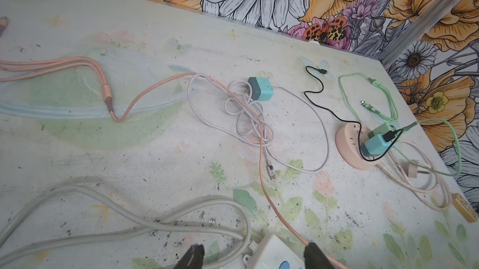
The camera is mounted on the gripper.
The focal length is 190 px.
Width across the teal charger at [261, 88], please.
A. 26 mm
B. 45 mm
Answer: B
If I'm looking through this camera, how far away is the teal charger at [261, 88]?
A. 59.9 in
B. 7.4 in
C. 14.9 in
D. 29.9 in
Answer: C
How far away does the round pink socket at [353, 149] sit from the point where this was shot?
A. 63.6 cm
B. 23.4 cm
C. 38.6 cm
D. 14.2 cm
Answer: C
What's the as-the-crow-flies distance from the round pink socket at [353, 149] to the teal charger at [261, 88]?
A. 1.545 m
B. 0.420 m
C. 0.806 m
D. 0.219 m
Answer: D
